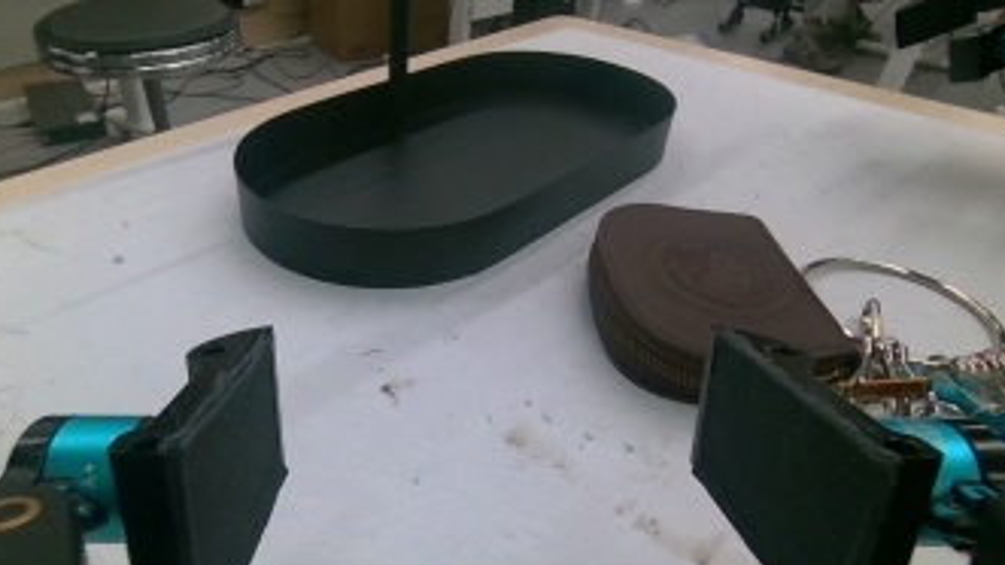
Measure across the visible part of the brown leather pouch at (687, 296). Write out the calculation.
Actual size ≈ 8.6 cm
Edge pixels: (597, 316), (799, 273)
Apparent size = √((799 - 597)² + (316 - 273)²) = 207 px
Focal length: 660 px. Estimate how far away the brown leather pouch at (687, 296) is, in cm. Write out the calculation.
Depth = focal length · actual size / apparent size = 660 · 8.6 / 207 = 27.4 cm
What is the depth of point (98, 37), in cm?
95.9
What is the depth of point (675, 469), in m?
0.216
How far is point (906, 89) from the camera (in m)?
2.464
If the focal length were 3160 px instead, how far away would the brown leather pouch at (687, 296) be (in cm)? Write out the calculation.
Depth = focal length · actual size / apparent size = 3160 · 8.6 / 207 = 131.3 cm
